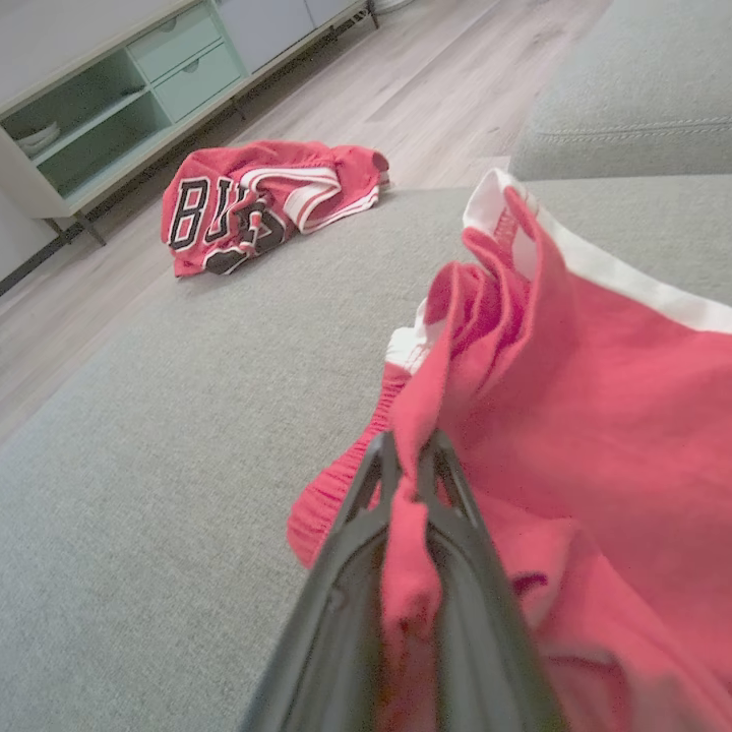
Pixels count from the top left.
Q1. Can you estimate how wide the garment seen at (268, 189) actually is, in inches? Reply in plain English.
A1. In reality, the garment seen at (268, 189) is 3.6in wide.

